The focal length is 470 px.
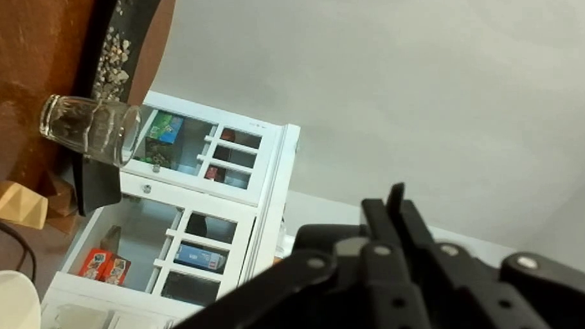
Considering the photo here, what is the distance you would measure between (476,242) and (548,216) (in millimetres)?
470

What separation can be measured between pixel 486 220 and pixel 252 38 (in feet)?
5.992

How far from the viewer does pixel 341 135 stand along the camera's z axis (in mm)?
2591

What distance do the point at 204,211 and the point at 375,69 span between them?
1022 millimetres

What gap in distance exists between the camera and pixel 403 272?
0.114 meters

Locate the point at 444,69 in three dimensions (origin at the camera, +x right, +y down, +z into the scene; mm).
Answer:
(685, -427, 2130)

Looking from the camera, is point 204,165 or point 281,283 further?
point 204,165

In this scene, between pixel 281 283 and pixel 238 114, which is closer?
pixel 281 283

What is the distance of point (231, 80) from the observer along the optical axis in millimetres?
2445

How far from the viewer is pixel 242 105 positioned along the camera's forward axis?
8.457 feet

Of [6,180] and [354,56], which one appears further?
[354,56]

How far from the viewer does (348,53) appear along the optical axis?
2.163 metres

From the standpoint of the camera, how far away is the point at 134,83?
556 millimetres

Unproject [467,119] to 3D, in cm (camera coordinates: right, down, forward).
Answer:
(86.2, -21.9, 231.6)

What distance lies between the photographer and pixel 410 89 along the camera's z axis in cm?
224.3

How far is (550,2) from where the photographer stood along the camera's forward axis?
1.821 metres

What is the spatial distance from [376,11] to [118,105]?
1.769 meters
